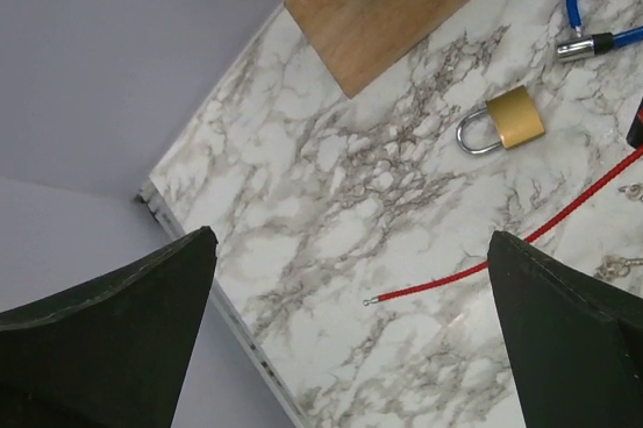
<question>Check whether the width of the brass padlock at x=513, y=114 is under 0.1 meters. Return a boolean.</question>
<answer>True</answer>
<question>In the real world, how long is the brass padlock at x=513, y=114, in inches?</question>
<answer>Approximately 3.9 inches.</answer>
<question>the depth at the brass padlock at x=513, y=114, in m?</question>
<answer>Approximately 0.546 meters.</answer>
